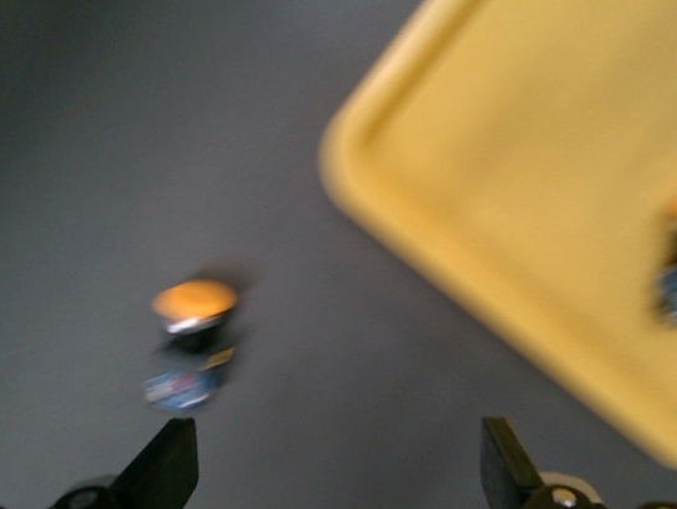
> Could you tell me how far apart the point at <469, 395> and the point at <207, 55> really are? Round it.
Roughly 0.27 metres.
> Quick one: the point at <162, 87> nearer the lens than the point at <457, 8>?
Nope
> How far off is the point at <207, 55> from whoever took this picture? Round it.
Maybe 0.29 metres.
